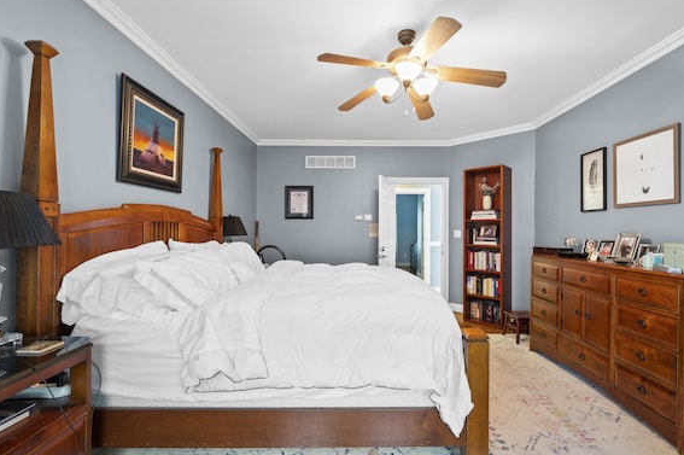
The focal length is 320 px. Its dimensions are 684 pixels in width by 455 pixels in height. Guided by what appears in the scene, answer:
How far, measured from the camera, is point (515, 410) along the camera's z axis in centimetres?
215

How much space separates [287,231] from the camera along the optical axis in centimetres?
504

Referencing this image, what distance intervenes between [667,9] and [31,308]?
3944 millimetres

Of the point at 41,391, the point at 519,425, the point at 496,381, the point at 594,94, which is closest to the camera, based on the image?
the point at 41,391

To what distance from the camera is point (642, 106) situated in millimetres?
2592

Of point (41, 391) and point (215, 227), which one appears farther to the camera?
point (215, 227)

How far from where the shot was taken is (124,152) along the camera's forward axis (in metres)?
2.27

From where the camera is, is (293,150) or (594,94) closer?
(594,94)

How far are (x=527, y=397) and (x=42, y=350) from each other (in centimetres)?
287

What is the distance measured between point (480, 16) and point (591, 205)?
2225mm

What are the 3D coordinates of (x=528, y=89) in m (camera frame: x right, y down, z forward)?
(1.87, -1.36, 3.20)

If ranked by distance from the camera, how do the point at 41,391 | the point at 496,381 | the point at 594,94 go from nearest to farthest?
the point at 41,391, the point at 496,381, the point at 594,94

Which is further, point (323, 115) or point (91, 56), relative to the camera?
point (323, 115)

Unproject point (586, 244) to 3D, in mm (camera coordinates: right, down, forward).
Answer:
(2368, 166, 3022)

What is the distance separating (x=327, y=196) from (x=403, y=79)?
3028 mm

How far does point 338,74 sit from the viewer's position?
114 inches

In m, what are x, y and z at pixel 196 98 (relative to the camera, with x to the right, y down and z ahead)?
(-1.41, -1.25, 3.25)

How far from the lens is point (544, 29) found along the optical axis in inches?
87.9

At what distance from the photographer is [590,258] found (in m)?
2.67

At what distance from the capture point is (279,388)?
59.5 inches

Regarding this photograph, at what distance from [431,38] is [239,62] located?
167 cm

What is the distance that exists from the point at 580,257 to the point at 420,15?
2.39m

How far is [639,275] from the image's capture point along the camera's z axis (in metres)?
1.98
